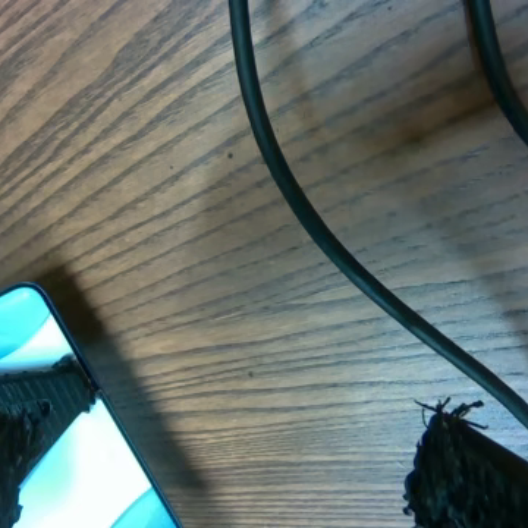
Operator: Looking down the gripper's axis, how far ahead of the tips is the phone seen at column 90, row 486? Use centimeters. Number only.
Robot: 7
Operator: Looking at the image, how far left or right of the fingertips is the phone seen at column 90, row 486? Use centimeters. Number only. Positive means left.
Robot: 6
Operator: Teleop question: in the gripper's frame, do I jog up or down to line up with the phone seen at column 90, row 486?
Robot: down
